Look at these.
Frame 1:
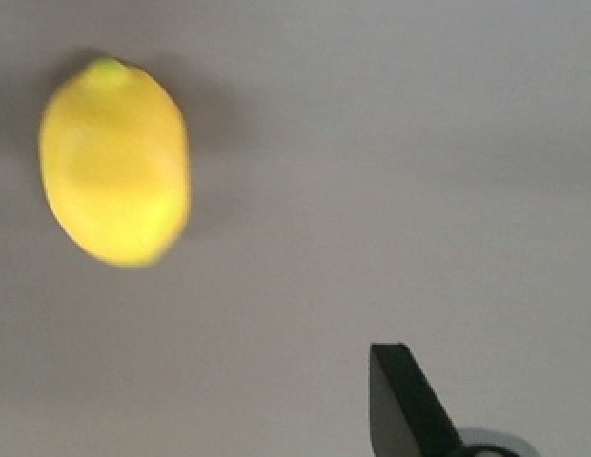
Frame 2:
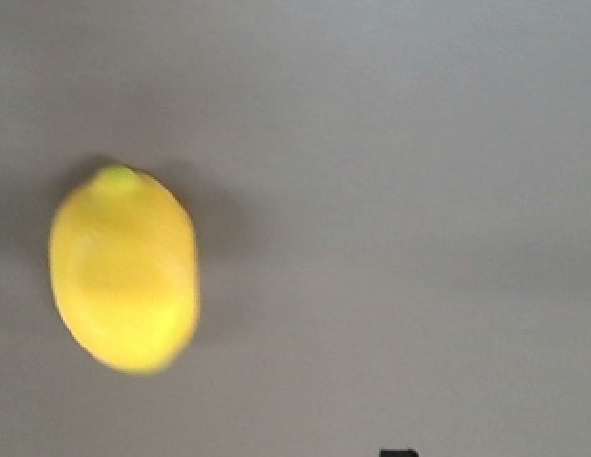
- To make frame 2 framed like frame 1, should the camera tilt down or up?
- Down.
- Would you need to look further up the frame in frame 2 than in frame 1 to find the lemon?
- No.
